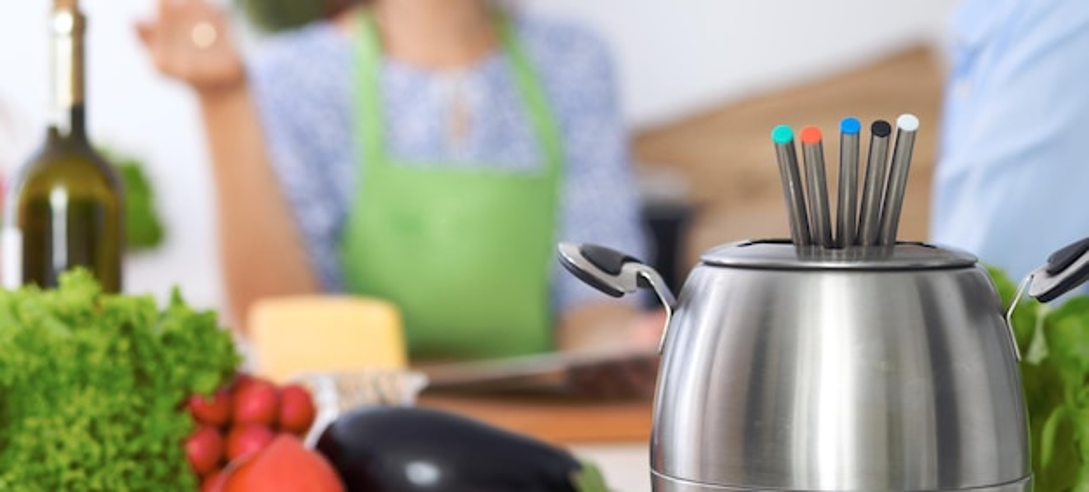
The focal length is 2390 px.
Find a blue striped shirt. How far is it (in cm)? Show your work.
Position in the image: (425, 134)
Endpoints: (258, 110), (627, 152)
Size in the image = √((627 − 258)² + (152 − 110)²) = 371 px
Physical size ≈ 44.0 cm
Depth = focal length × physical size / size in the image = 2390 × 44.0 / 371 = 283.5 cm
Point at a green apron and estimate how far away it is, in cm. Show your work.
Position in the image: (453, 230)
Endpoints: (366, 14), (494, 355)
Size in the image = √((494 − 366)² + (355 − 14)²) = 364 px
Physical size ≈ 42.6 cm
Depth = focal length × physical size / size in the image = 2390 × 42.6 / 364 = 279.7 cm
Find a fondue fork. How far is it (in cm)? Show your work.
Position in the image: (898, 178)
Endpoints: (886, 244), (908, 115)
Size in the image = √((908 − 886)² + (244 − 115)²) = 131 px
Physical size ≈ 6.7 cm
Depth = focal length × physical size / size in the image = 2390 × 6.7 / 131 = 122.2 cm
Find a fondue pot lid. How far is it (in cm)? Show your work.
Position in the image: (834, 258)
Endpoints: (705, 254), (973, 258)
Size in the image = √((973 − 705)² + (258 − 254)²) = 268 px
Physical size ≈ 13.7 cm
Depth = focal length × physical size / size in the image = 2390 × 13.7 / 268 = 122.2 cm
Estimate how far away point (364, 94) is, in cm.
280.4
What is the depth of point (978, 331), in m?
1.22
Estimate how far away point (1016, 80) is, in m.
1.63
